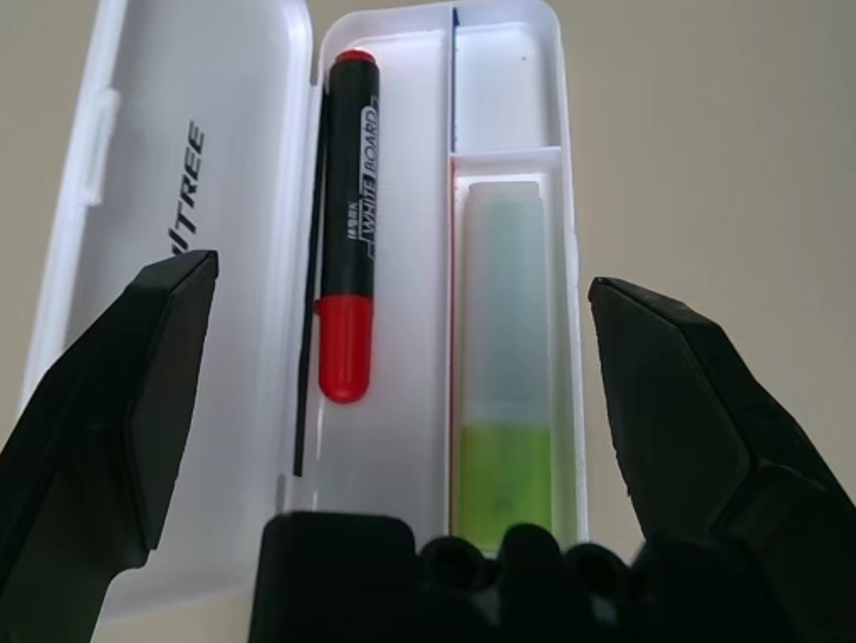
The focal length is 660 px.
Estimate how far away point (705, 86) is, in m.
0.22
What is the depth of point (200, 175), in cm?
19.1
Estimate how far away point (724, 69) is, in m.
0.22
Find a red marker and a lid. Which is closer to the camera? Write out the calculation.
Red marker: at (349, 229), depth ≈ 21.8 cm
Lid: at (193, 143), depth ≈ 18.9 cm
Comparison: 18.9 < 21.8
Closer to the camera: lid
